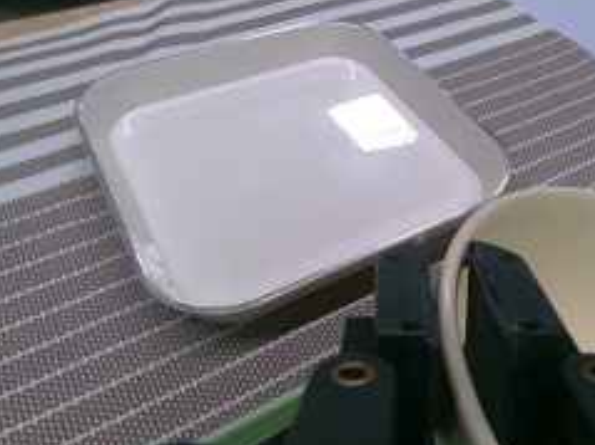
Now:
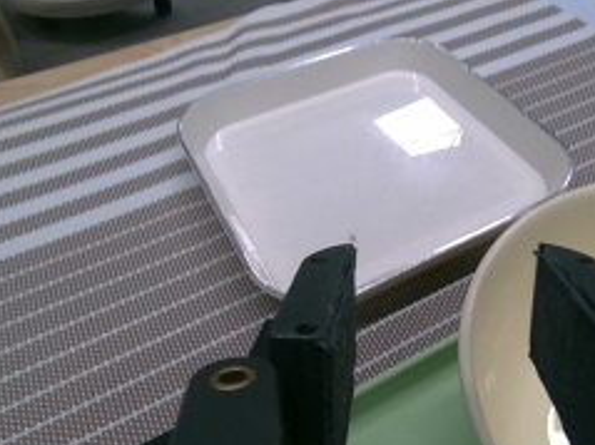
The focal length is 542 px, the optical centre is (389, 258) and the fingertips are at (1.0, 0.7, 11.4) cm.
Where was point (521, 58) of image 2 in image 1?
[468, 51]
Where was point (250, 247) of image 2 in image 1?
[148, 246]
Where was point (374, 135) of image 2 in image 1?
[304, 126]
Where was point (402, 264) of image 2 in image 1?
[323, 268]
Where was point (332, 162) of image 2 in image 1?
[254, 154]
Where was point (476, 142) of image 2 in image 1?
[413, 139]
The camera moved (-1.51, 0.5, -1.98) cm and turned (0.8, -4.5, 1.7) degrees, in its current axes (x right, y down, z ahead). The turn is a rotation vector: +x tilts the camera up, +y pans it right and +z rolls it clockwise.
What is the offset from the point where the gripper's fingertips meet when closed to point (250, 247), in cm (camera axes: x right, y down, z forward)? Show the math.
Match in image 1: (148, 246)
Lens distortion: small
With the camera's turn undone = (148, 246) rotated by (-0.8, 4.5, -1.7) degrees = (197, 260)
Parallax in x = 197 - 250 = -53 px
Pixels from centre = 197 - 389 = -192 px
Depth = (focal length * move right - pixels from centre * move ahead) / parallax = (542 * (-1.51) - (-192) * (-1.98)) / (-53) = (-818.42 - 380.16) / (-53) = -1198.58 / (-53) = 22.6 cm
Right of the camera = (x - centre x) * depth / focal length = (250 - 389) * 22.6 / 542 = -5.8 cm
Down from the camera = (y - centre y) * depth / focal length = (247 - 258) * 22.6 / 542 = -0.5 cm
Offset = (right, down, depth) - fingertips = (-5.8, -0.5, 22.6) - (1.0, 0.7, 11.4) = (-6.8, -1.2, 11.2) cm
Between the fingers? no
